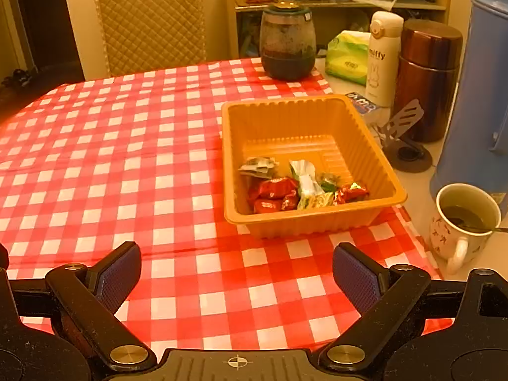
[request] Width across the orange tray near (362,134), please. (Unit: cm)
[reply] 21.5
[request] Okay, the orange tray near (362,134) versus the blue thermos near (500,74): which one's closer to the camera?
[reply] blue thermos
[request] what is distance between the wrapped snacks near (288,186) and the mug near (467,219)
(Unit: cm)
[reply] 24.5
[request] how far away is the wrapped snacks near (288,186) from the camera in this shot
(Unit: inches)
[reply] 19.4
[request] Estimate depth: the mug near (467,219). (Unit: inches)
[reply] 15.7
